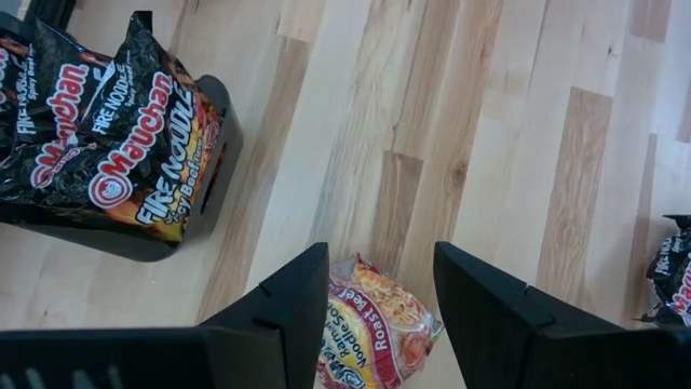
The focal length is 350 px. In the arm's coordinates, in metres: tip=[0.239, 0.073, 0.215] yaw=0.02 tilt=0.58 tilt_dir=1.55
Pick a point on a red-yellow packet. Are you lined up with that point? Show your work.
Red-yellow packet: pixel (382, 330)
Where the gripper would land: (357, 272)
Error right in the picture ≈ 0.020 m
Error up in the picture ≈ -0.045 m
Picture right, in the arm's axes = (cos(yaw), sin(yaw)) = (cos(0.02), sin(0.02)) = (1.000, 0.020)
Picture up, in the arm's axes = (-sin(yaw), cos(yaw)) = (-0.020, 1.000)
Move = error right × picture right + error up × picture up = 0.020 × (1.000, 0.020) + (-0.045) × (-0.020, 1.000) = (0.021, -0.045) m
Target = tip + move = (0.239, 0.073) + (0.021, -0.045) = (0.260, 0.028) m
Distance to move = √(0.021² + (-0.045)²) = 0.050 m
Lined up (within 0.02 m)? 0.050 ≥ 0.02, so no
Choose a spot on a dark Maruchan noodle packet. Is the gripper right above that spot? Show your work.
Dark Maruchan noodle packet: pixel (667, 275)
Where the gripper would land: (357, 272)
Error right in the picture ≈ 0.279 m
Error up in the picture ≈ -0.005 m
Picture right, in the arm's axes = (cos(yaw), sin(yaw)) = (cos(0.02), sin(0.02)) = (1.000, 0.020)
Picture up, in the arm's axes = (-sin(yaw), cos(yaw)) = (-0.020, 1.000)
Move = error right × picture right + error up × picture up = 0.279 × (1.000, 0.020) + (-0.005) × (-0.020, 1.000) = (0.279, 0.001) m
Target = tip + move = (0.239, 0.073) + (0.279, 0.001) = (0.518, 0.074) m
Distance to move = √(0.279² + 0.001²) = 0.279 m
Lined up (within 0.02 m)? 0.279 ≥ 0.02, so no
